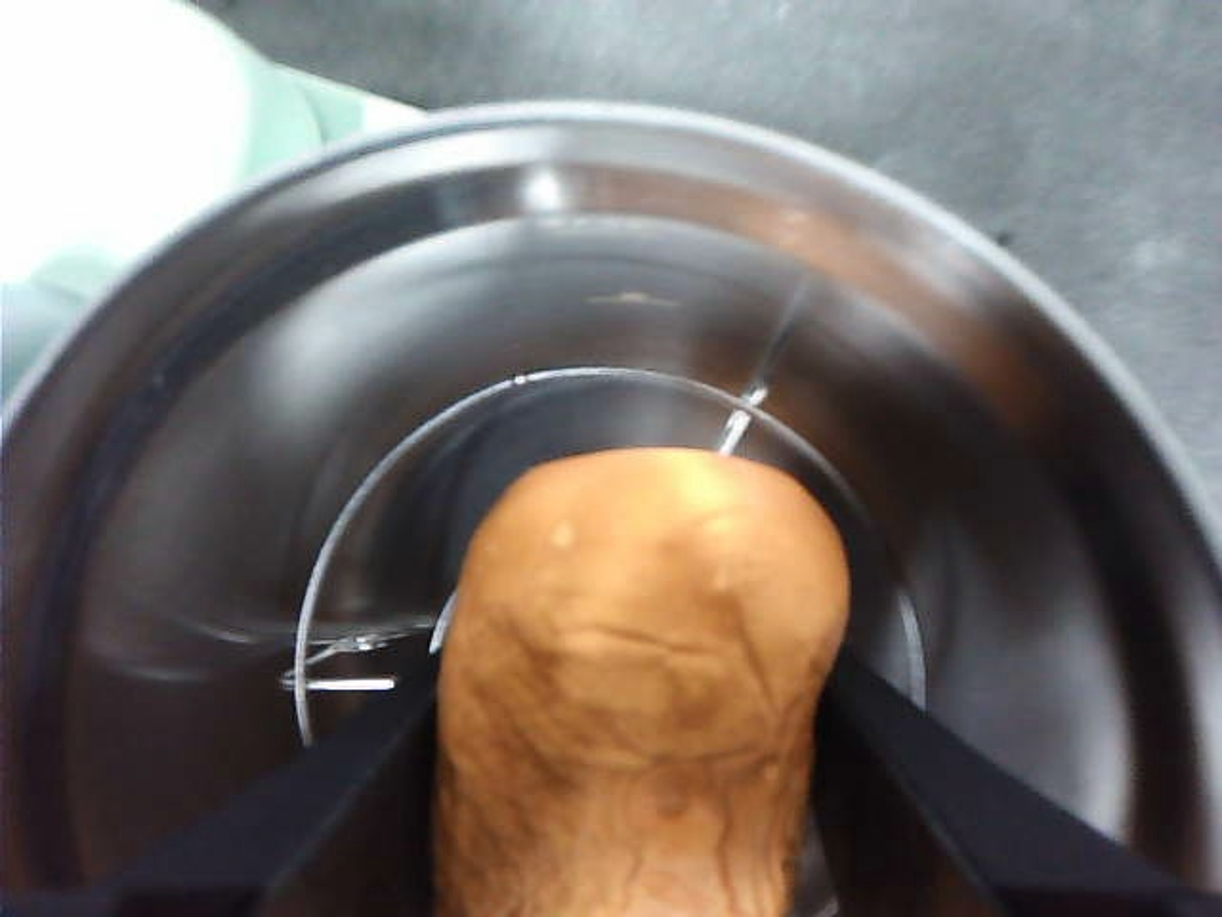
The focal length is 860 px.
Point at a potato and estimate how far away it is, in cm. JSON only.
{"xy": [640, 709], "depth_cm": 8.8}
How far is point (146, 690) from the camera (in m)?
0.120
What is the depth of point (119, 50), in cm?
14.6
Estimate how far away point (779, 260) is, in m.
0.121
